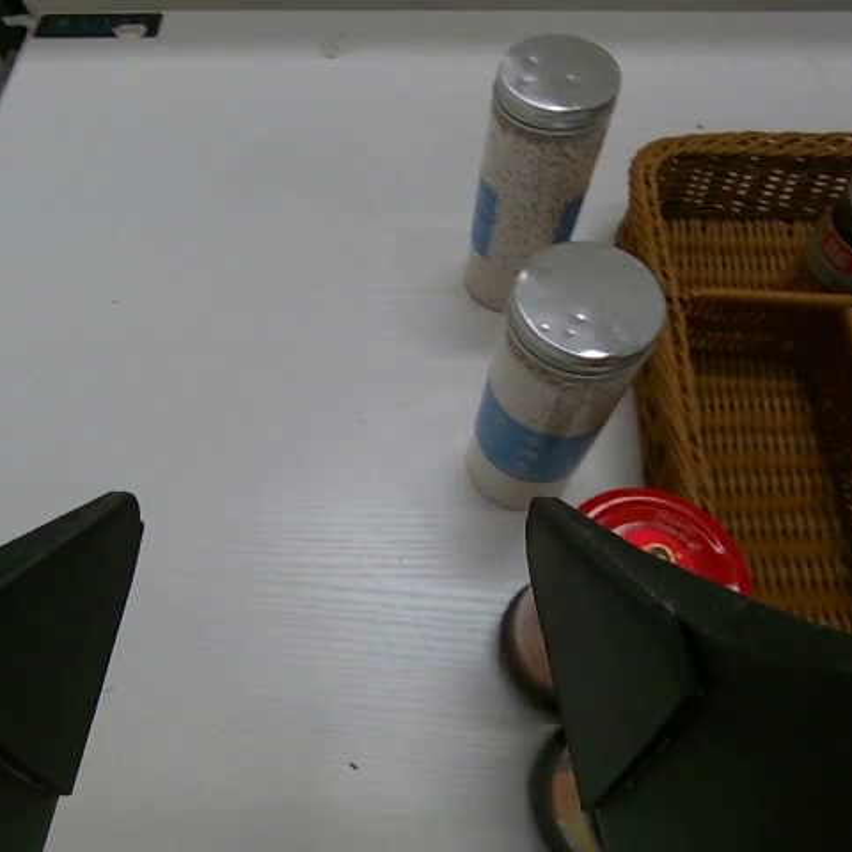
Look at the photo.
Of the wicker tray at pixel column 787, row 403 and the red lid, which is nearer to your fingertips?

red lid

